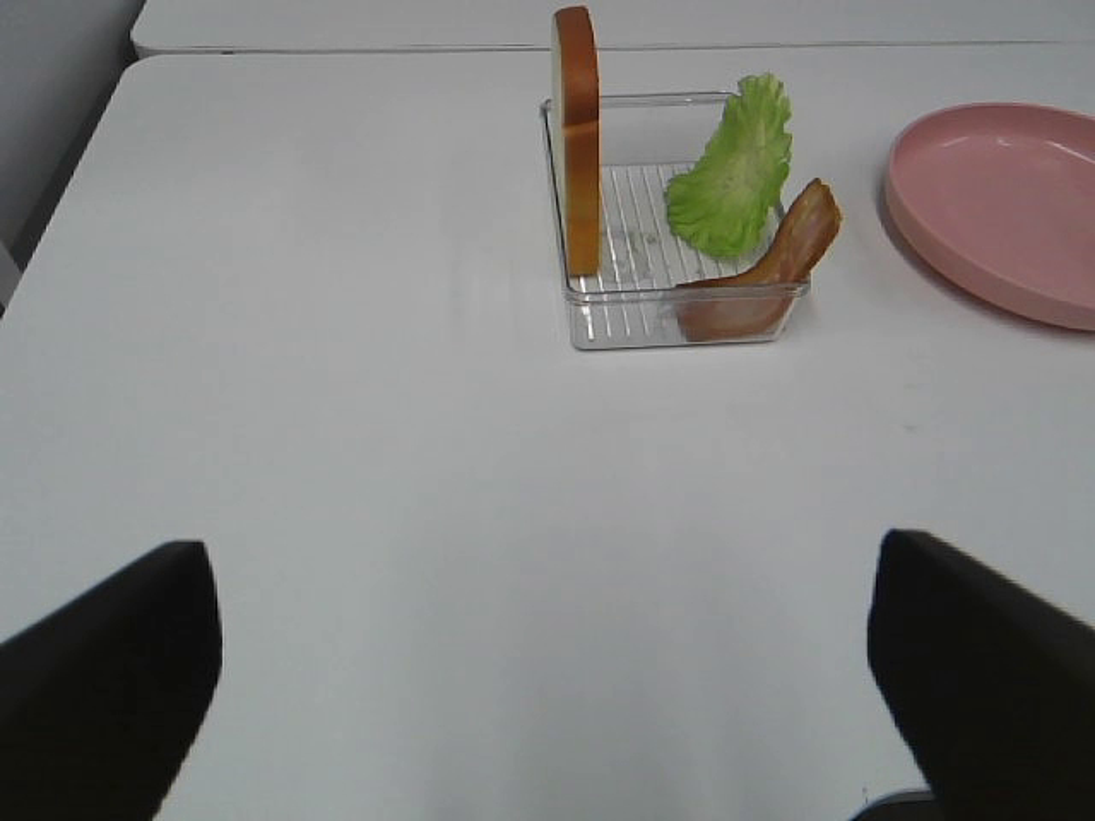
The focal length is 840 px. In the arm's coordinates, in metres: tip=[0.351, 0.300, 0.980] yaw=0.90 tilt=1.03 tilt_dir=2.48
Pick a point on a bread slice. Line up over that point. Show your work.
Bread slice: at (575, 89)
Spot straight below the gripper: below the picture
Error right in the picture ≈ 0.017 m
Error up in the picture ≈ 0.342 m
Picture right, in the arm's axes = (cos(yaw), sin(yaw)) = (cos(0.90), sin(0.90)) = (0.622, 0.783)
Picture up, in the arm's axes = (-sin(yaw), cos(yaw)) = (-0.783, 0.622)
Move = error right × picture right + error up × picture up = 0.017 × (0.622, 0.783) + 0.342 × (-0.783, 0.622) = (-0.257, 0.226) m
Goal = tip + move = (0.351, 0.300) + (-0.257, 0.226) = (0.094, 0.526) m
Distance to move = √((-0.257)² + 0.226²) = 0.342 m
Lined up to begin with (within 0.02 m)? 0.342 ≥ 0.02, so no
